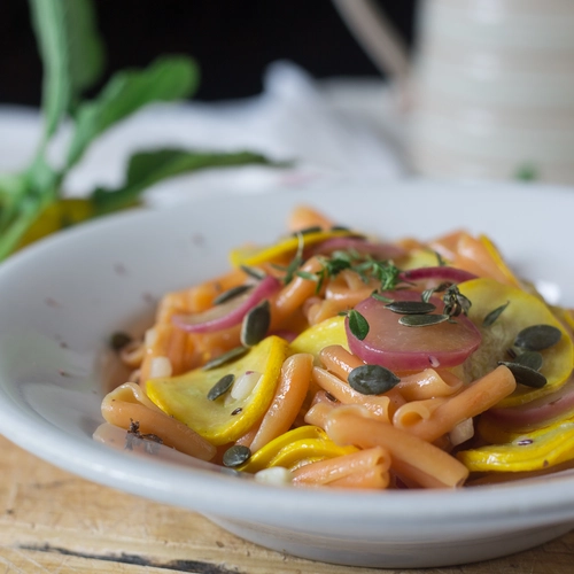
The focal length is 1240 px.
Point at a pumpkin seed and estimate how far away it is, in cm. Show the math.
Pixel: (372, 379)
Endpoints: (348, 379), (400, 380)
Size in pixels = sqrt((400 - 348)^2 + (380 - 379)^2) = 52 px
Physical size ≈ 1.4 cm
Depth = focal length * physical size / size in pixels = 1240 * 1.4 / 52 = 33.4 cm
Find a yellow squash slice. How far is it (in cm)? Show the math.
Pixel: (224, 406)
Endpoints: (168, 413), (288, 353)
Size in pixels = sqrt((288 - 168)^2 + (413 - 353)^2) = 134 px
Physical size ≈ 3.9 cm
Depth = focal length * physical size / size in pixels = 1240 * 3.9 / 134 = 36.1 cm
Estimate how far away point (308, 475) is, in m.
0.329
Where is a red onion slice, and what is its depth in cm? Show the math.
Pixel: (411, 339)
Endpoints: (347, 330), (479, 344)
Size in pixels = sqrt((479 - 347)^2 + (344 - 330)^2) = 133 px
Physical size ≈ 3.7 cm
Depth = focal length * physical size / size in pixels = 1240 * 3.7 / 133 = 34.5 cm
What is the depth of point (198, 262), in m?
0.480
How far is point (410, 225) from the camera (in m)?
0.496
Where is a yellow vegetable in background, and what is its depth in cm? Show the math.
Pixel: (281, 247)
Endpoints: (231, 261), (351, 232)
Size in pixels = sqrt((351 - 231)^2 + (261 - 232)^2) = 123 px
Physical size ≈ 4.2 cm
Depth = focal length * physical size / size in pixels = 1240 * 4.2 / 123 = 42.3 cm
